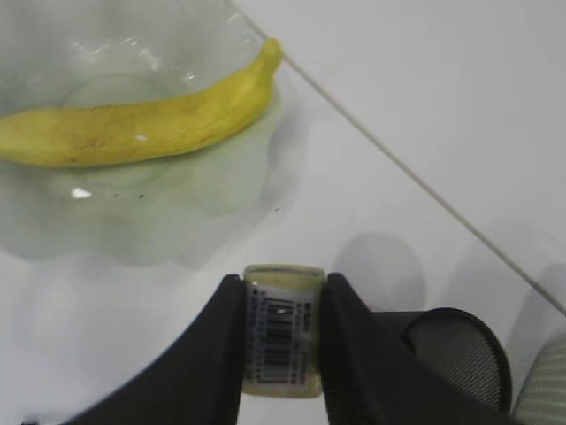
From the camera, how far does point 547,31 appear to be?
19.80 inches

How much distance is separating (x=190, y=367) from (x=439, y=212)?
363mm

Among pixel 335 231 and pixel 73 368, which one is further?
pixel 335 231

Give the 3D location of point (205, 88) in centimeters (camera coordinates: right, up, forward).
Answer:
(-5.7, 7.7, 31.5)

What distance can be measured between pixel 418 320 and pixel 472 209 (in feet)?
0.642

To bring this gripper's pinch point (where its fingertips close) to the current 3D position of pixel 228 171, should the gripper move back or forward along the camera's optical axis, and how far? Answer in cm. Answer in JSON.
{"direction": "forward", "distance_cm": 20.6}

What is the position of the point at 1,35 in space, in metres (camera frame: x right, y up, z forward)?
(-0.193, 0.109, 0.298)

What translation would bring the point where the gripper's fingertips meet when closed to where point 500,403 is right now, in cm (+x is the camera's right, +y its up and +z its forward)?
(12.9, -9.7, 13.8)

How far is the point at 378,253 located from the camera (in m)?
0.373

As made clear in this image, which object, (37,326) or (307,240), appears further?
(307,240)

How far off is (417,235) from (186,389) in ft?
1.140

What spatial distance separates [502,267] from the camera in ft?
1.330

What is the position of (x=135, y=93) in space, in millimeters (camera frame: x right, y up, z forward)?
(-117, 80, 343)

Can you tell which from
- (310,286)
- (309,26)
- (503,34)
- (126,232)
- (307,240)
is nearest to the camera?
(310,286)

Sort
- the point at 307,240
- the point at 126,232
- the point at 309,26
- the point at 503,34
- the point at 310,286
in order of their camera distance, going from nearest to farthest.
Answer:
1. the point at 310,286
2. the point at 126,232
3. the point at 307,240
4. the point at 309,26
5. the point at 503,34

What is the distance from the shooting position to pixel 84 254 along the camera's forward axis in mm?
307

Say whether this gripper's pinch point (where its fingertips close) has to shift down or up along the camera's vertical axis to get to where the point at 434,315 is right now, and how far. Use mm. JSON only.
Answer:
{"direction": "down", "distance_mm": 46}

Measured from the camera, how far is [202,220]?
1.097 feet

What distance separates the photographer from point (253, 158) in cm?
30.7

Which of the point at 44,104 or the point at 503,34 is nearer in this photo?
the point at 44,104

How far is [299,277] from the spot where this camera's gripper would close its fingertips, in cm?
1.2

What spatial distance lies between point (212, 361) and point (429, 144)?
15.00 inches

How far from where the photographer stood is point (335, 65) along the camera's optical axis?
0.409 metres

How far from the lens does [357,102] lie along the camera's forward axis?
40.6 cm

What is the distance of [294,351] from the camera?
111 mm

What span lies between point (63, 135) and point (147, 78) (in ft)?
0.297

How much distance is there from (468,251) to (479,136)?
12.0 centimetres
